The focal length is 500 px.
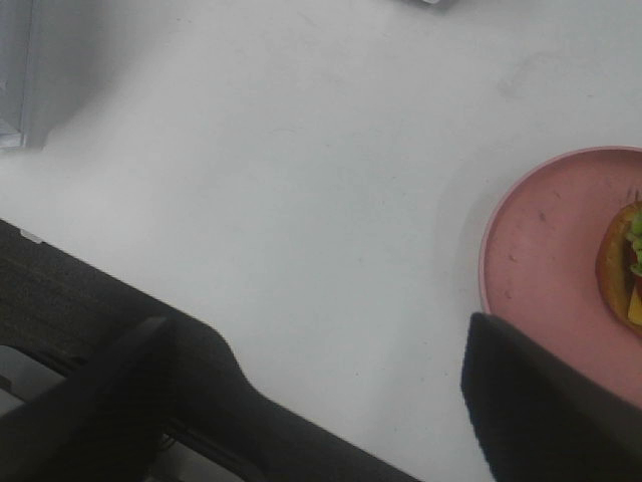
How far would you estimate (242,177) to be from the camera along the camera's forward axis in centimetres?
39.7

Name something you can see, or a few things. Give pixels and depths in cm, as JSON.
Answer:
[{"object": "pink plate", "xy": [547, 252], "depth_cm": 36.9}, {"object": "burger", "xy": [624, 265], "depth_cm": 33.9}]

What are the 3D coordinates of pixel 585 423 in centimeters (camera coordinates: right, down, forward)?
(3.9, 2.9, 7.4)

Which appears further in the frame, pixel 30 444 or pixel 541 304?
pixel 541 304

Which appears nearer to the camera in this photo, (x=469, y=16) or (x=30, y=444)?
(x=30, y=444)

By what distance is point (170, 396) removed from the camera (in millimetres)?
114

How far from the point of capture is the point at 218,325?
1.198 feet

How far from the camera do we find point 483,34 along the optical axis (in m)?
0.42

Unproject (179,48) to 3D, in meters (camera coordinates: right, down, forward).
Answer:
(-0.121, -0.147, 0.430)

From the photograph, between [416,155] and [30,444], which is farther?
[416,155]

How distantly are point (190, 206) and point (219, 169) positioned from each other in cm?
3.7

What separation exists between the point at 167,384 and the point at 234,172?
29.9 cm

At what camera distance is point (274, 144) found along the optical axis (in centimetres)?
40.4

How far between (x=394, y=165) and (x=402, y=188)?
0.02 m

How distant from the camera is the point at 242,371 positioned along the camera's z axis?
35.6cm

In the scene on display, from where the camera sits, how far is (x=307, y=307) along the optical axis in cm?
36.7

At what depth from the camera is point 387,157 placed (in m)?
0.40

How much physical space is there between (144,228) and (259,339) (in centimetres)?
12.3
